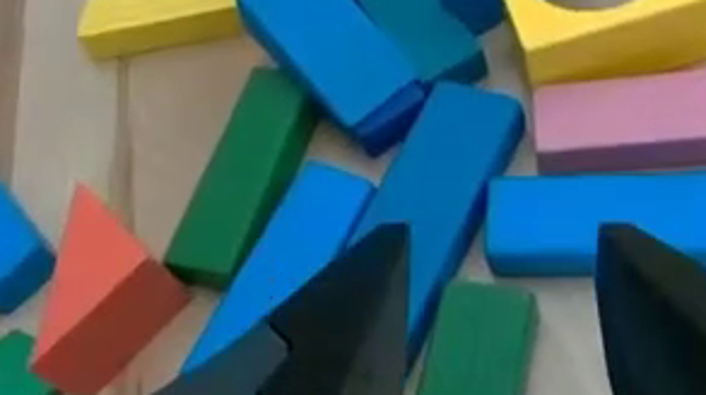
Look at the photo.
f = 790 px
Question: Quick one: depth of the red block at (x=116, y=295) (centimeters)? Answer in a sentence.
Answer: Relative to the camera, the red block at (x=116, y=295) sits at a depth of 21.7cm.

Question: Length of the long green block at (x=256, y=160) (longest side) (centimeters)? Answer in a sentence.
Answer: Taking its longest dimension, the long green block at (x=256, y=160) measures about 7.2cm.

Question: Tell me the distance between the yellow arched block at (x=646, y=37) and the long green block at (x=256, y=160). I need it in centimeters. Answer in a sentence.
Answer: As the crow flies, the yellow arched block at (x=646, y=37) to the long green block at (x=256, y=160) is 12.7cm.

